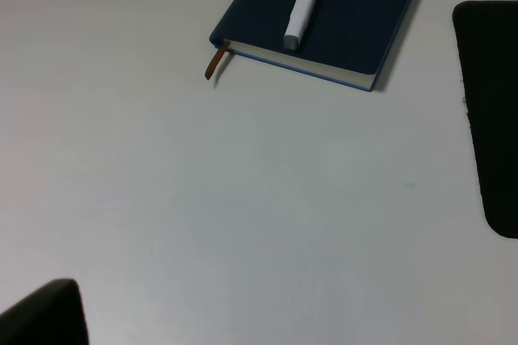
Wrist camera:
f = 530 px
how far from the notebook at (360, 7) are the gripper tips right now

16.3 in

